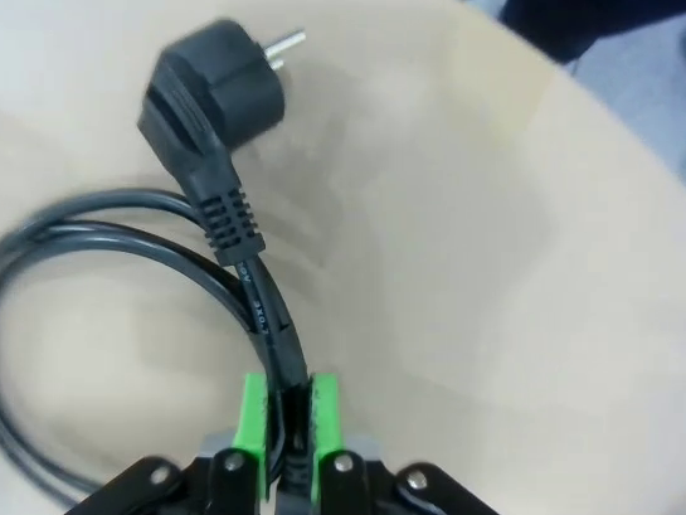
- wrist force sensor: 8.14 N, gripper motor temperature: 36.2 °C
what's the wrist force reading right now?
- 8.14 N
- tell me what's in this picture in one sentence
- a robot gripper is holding a coiled black power cable with a two-pin plug on its end.
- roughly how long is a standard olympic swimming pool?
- 50 metres
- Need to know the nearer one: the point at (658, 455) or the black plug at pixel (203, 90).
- the black plug at pixel (203, 90)
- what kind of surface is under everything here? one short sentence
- it's a pale beige tabletop with a curved edge.
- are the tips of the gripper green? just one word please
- yes
